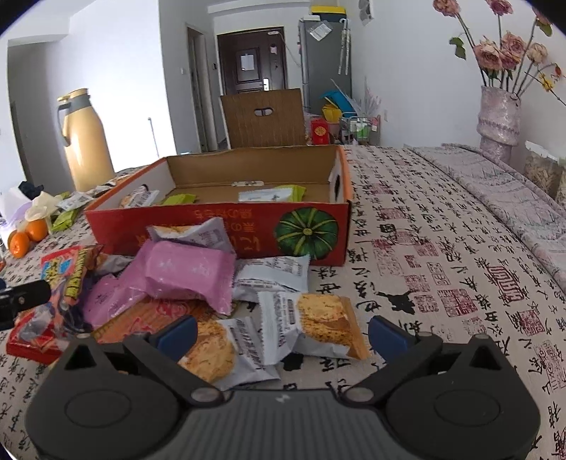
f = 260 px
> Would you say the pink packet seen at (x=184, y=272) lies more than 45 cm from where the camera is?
Nope
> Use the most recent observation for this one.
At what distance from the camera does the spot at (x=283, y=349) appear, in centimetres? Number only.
16.0
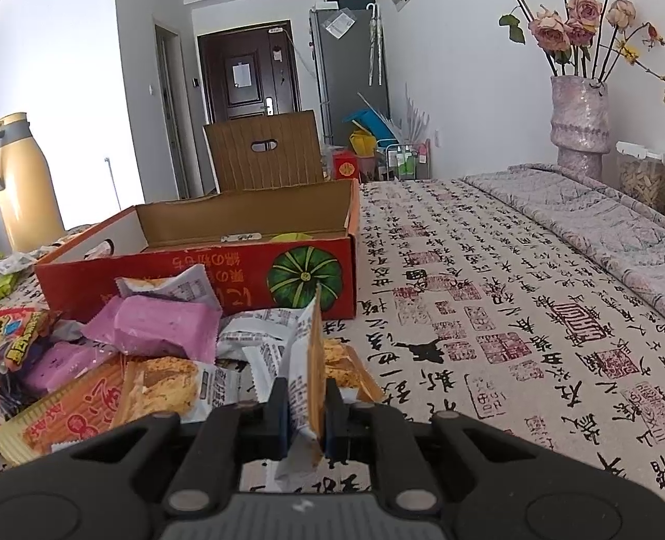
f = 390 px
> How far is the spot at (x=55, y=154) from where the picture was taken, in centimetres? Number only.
240.7
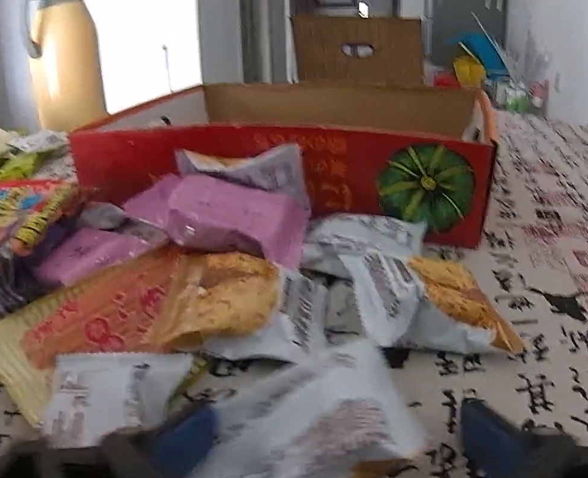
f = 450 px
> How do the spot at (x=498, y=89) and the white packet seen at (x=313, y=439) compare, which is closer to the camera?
white packet seen at (x=313, y=439)
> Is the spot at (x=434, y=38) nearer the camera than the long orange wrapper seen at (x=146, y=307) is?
Nope
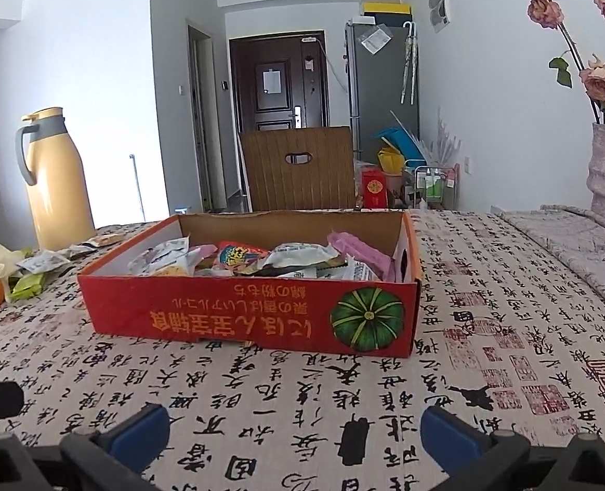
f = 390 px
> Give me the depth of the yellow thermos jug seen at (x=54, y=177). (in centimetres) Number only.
66.8
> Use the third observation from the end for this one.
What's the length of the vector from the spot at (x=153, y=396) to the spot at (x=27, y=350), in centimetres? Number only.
12.7
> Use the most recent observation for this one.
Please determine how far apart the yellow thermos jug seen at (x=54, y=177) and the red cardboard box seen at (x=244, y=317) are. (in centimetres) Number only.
61.4
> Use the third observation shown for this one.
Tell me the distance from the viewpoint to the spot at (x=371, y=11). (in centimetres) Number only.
427.6
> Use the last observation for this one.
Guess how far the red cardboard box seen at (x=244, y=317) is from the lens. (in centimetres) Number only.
31.6
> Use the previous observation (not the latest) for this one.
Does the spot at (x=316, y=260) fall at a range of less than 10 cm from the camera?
Nope
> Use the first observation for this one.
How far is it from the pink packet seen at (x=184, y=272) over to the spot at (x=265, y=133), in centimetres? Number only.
111.0
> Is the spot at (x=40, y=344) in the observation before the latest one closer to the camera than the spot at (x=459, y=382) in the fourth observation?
Yep
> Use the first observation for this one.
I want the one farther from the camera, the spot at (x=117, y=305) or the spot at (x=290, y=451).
spot at (x=117, y=305)
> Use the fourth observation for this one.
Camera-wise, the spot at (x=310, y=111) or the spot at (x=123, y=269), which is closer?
spot at (x=123, y=269)
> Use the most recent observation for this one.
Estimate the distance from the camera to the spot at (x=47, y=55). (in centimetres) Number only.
246.6
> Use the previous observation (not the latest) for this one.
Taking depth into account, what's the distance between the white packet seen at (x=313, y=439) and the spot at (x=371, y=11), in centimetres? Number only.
492.1
